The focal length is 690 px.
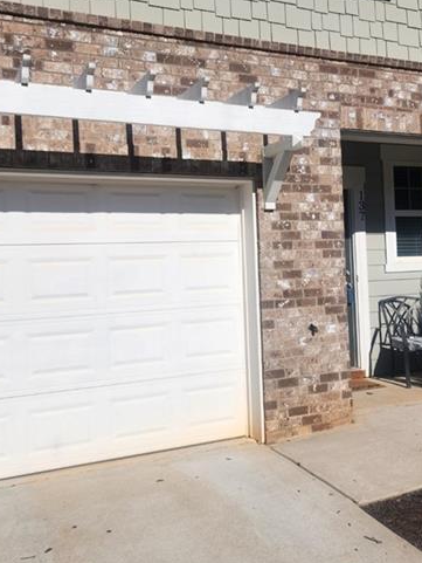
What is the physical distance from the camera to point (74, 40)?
5.07 metres

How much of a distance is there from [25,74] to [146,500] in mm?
2845

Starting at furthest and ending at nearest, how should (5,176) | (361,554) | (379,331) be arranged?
1. (379,331)
2. (5,176)
3. (361,554)

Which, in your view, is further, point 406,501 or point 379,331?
point 379,331

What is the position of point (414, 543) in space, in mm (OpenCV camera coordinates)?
(1179, 1507, 4088)

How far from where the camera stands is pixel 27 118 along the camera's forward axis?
195 inches

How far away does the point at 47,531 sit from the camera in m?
4.31

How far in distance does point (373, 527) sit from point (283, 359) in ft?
5.77

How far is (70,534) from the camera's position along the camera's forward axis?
4280 mm

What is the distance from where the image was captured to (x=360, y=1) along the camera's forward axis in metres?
6.19

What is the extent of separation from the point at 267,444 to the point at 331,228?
1.90 metres

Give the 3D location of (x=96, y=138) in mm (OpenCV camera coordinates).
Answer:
(-857, -1070, 5148)

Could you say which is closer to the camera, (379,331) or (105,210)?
(105,210)

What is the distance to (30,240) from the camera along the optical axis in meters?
5.12

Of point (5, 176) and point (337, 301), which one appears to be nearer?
point (5, 176)

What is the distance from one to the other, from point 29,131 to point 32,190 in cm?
44

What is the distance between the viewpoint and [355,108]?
243 inches

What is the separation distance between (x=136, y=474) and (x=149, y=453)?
0.42m

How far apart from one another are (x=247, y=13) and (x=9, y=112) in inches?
97.2

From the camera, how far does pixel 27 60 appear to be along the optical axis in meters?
4.32

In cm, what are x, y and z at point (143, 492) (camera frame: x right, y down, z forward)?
(-45, 141, 484)

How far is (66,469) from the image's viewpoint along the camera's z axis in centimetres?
528

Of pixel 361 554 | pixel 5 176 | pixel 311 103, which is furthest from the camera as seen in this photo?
pixel 311 103
